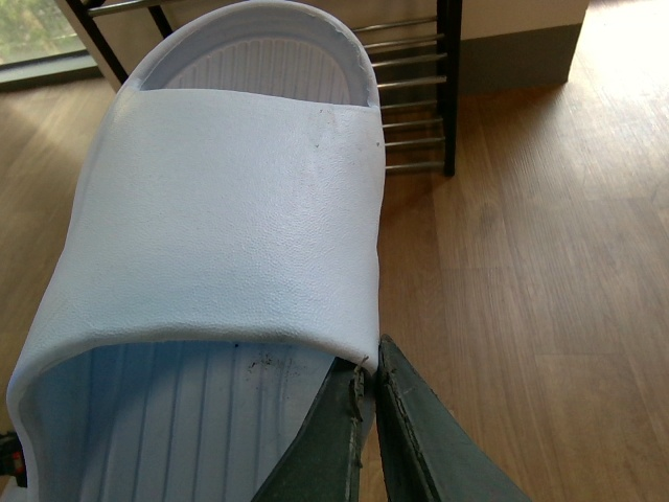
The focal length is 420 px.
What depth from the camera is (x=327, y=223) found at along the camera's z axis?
0.308ft

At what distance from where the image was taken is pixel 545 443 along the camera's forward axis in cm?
47.3

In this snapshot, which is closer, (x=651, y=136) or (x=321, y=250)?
(x=321, y=250)

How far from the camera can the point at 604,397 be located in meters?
0.489

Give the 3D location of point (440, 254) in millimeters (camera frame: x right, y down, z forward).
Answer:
(162, -2, 637)

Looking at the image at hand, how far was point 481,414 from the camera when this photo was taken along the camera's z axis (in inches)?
19.75

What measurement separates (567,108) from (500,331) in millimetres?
493

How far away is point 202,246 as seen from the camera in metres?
0.085

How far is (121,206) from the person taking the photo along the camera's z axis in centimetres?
9.4

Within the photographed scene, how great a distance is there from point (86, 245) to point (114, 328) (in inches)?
0.98

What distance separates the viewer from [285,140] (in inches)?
4.04

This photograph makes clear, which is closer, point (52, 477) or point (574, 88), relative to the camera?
point (52, 477)

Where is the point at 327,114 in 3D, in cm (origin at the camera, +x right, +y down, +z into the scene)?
(-0.2, -3.7, 11.0)

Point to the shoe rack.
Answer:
[419, 95]

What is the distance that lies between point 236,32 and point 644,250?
65.5 centimetres

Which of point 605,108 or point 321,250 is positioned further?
point 605,108

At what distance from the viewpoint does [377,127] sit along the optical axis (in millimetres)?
118

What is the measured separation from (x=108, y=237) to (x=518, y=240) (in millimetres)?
631
